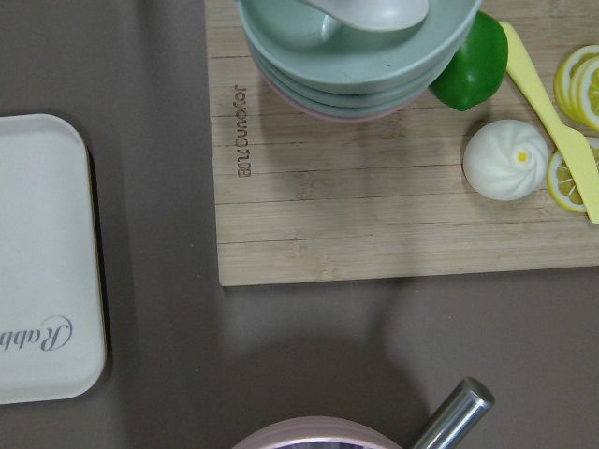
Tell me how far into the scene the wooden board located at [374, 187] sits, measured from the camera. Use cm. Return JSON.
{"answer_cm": 33}
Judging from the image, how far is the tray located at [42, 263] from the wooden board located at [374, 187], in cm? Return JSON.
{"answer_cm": 27}
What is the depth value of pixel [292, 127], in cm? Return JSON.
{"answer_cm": 33}
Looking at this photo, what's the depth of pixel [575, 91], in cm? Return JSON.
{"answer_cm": 32}
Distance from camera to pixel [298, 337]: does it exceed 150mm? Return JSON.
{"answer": true}
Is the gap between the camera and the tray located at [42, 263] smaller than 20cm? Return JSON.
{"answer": false}
